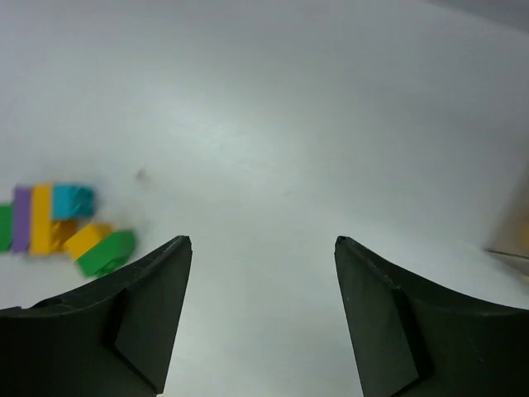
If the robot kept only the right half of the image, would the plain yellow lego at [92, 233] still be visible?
no
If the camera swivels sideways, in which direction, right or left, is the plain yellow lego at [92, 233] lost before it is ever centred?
right
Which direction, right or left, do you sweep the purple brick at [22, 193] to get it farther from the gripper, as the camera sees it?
left
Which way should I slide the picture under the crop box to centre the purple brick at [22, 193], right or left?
right
